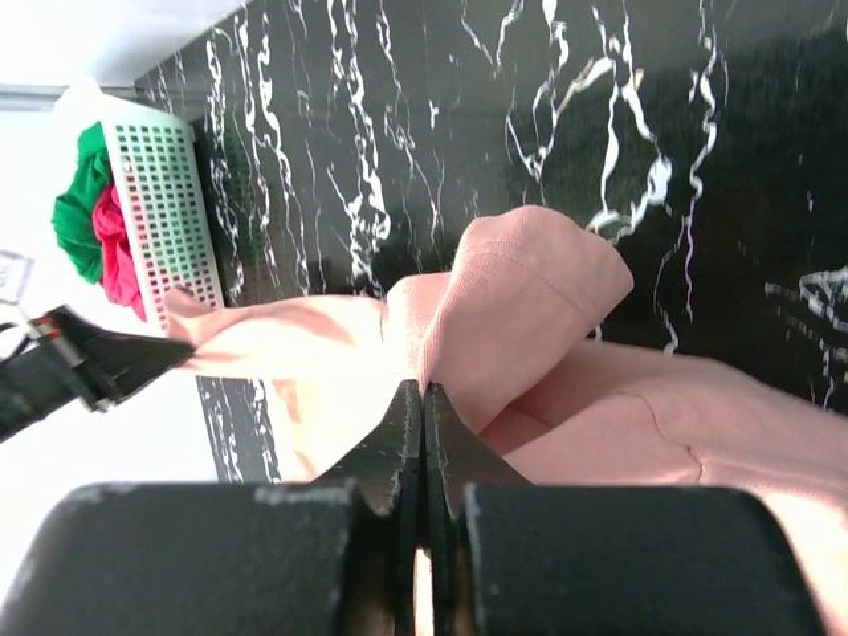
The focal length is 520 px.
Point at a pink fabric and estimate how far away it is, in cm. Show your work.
Position in the image: (119, 281)
Edges: (99, 197), (125, 305)
Apparent span = √((125 − 99)² + (305 − 197)²) = 111 px
True span ≈ 13.4 cm
Depth = focal length × true span / apparent span = 520 × 13.4 / 111 = 62.8 cm
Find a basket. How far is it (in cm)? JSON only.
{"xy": [149, 142], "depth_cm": 57.5}
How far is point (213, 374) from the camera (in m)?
0.53
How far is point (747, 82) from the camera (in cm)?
21.6
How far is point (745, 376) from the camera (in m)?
0.24
